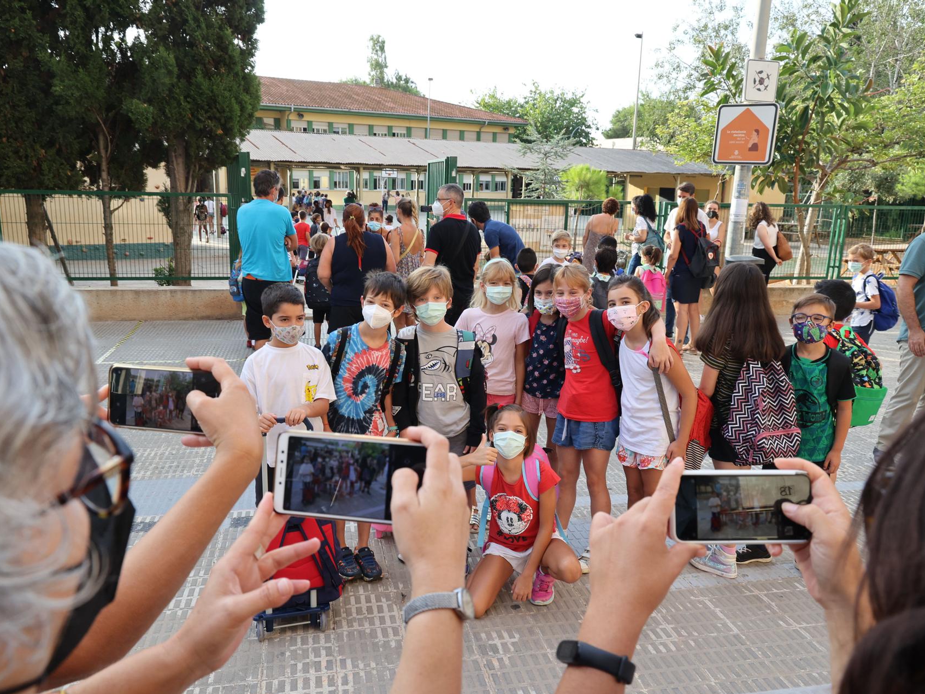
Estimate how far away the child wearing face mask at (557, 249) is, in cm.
693.8
